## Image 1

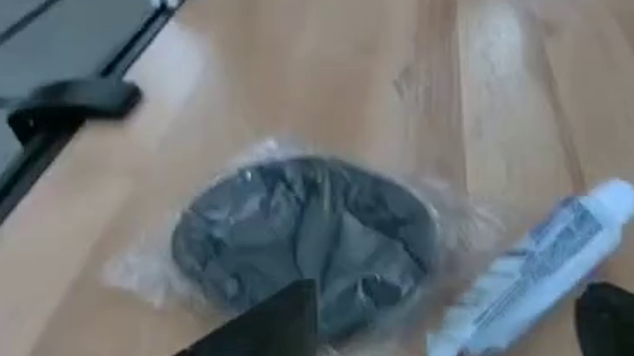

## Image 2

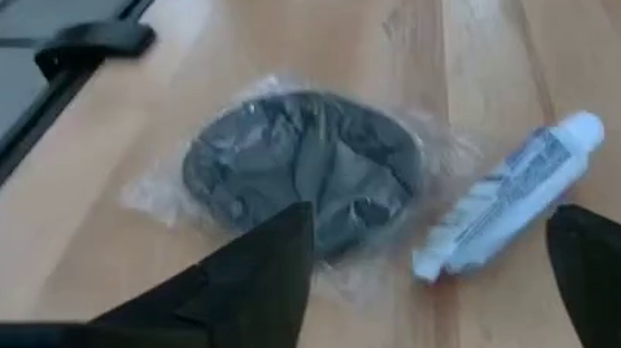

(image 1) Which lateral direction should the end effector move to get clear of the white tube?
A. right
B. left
B.
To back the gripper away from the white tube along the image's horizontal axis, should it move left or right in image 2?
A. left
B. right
A.
